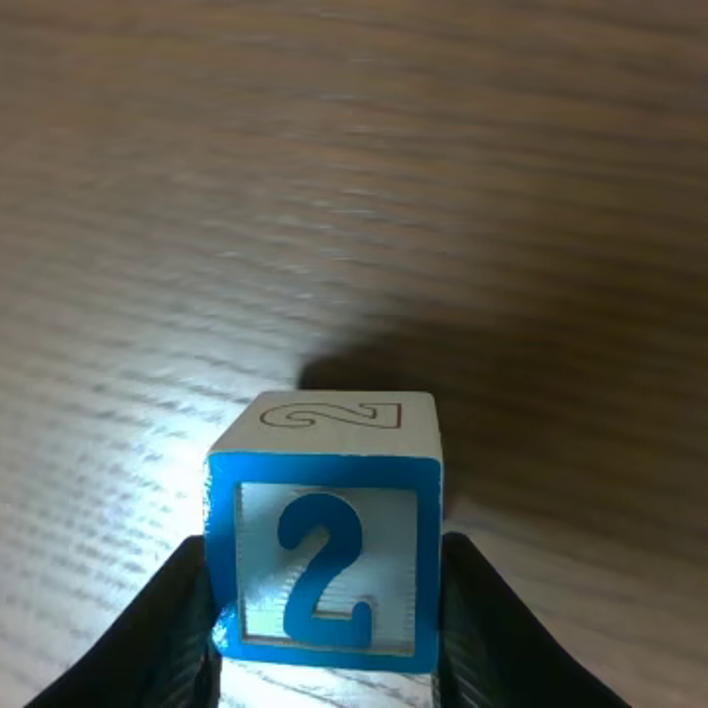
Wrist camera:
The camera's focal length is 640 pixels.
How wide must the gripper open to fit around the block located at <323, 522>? I'd estimate 0.029 m.
